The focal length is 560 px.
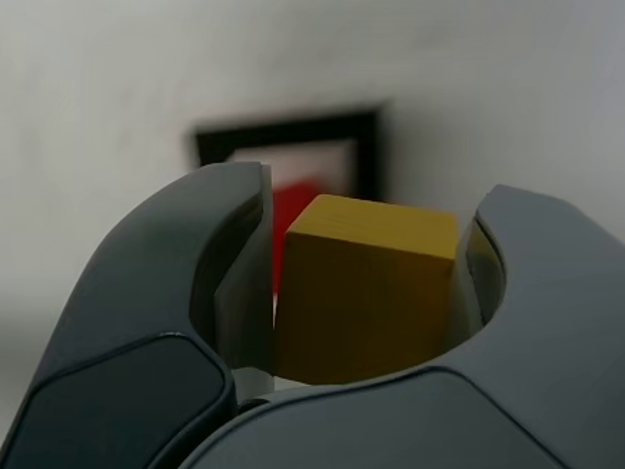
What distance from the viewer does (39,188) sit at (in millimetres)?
275

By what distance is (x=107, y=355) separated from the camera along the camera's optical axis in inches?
2.82

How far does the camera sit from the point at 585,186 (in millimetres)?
322

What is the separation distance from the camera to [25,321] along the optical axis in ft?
1.027

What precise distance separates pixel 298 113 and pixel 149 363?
222mm

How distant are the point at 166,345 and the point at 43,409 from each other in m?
0.017

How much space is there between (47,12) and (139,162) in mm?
80

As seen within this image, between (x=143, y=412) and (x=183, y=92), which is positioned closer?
(x=143, y=412)

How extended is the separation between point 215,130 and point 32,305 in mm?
151

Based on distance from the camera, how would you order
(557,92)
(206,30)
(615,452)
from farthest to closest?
(557,92)
(206,30)
(615,452)

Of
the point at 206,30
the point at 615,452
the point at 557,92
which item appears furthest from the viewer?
the point at 557,92

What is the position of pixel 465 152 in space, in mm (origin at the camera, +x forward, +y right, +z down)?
(301, 79, -43)

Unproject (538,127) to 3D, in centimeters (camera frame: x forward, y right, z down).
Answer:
(30.0, 11.5, -5.5)

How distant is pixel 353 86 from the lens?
0.905 ft

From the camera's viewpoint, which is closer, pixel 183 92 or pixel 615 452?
pixel 615 452

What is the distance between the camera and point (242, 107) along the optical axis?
27.2cm

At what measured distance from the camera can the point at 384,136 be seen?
0.290 m

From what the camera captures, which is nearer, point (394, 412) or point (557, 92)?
point (394, 412)

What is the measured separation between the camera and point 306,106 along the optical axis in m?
0.277

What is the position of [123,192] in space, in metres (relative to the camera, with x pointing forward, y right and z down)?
(0.284, -0.099, -0.022)

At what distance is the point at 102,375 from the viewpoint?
0.069m

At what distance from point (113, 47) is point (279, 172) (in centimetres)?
10.0

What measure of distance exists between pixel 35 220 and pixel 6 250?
2.6 centimetres
